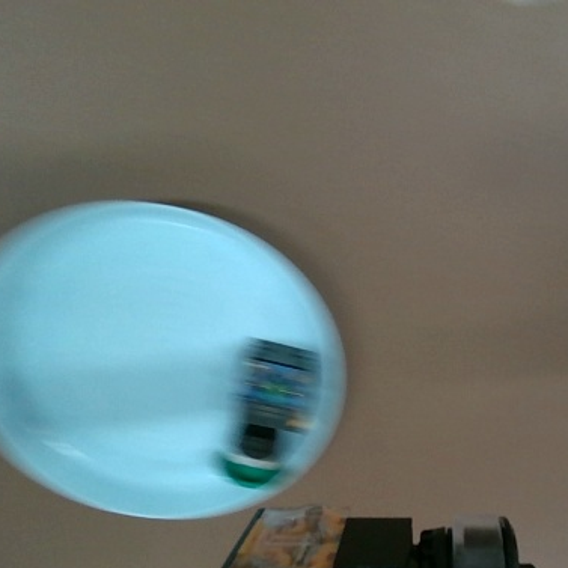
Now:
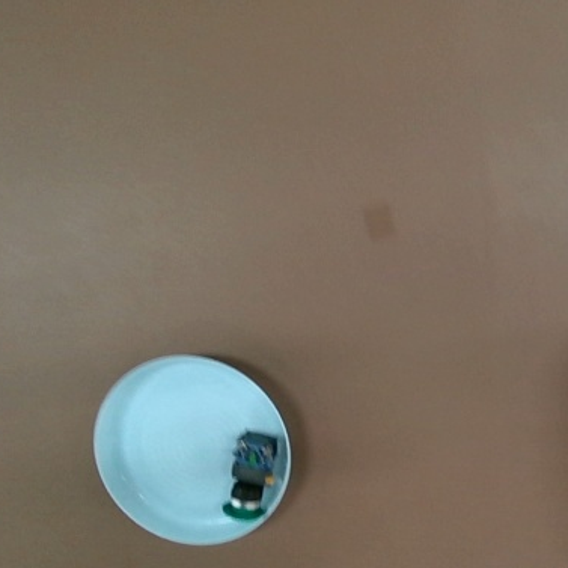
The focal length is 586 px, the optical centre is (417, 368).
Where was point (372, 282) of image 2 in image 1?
[494, 86]
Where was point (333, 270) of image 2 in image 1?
[428, 55]
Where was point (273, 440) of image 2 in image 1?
[309, 355]
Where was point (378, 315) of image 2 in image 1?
[495, 149]
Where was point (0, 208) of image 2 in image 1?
out of view
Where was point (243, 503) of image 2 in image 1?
[254, 459]
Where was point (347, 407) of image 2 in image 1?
[423, 303]
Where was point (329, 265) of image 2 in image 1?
[421, 45]
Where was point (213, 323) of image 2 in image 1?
[192, 140]
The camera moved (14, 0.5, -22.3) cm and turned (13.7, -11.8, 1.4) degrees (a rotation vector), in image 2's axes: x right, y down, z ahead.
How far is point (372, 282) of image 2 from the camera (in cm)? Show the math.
In image 1: (494, 86)
Lens distortion: small
Without the rotation = (494, 86) rotated by (-13.7, 11.8, -1.4) degrees = (606, 232)
Parallax in x = 606 − 372 = 234 px
Pixels from centre = 606 − 417 = 189 px
Depth = (focal length × move right − pixels from centre × move ahead) / parallax = (586 × 14 − 189 × (-22.3)) / 234 = (8204 − (-4214.7)) / 234 = 12418.7 / 234 = 53.1 cm
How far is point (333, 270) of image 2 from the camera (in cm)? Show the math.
In image 1: (428, 55)
Lens distortion: small
Without the rotation = (428, 55) rotated by (-13.7, 11.8, -1.4) degrees = (539, 211)
Parallax in x = 539 − 333 = 206 px
Pixels from centre = 539 − 417 = 122 px
Depth = (focal length × move right − pixels from centre × move ahead) / parallax = (586 × 14 − 122 × (-22.3)) / 206 = (8204 − (-2720.6)) / 206 = 10924.6 / 206 = 53.0 cm
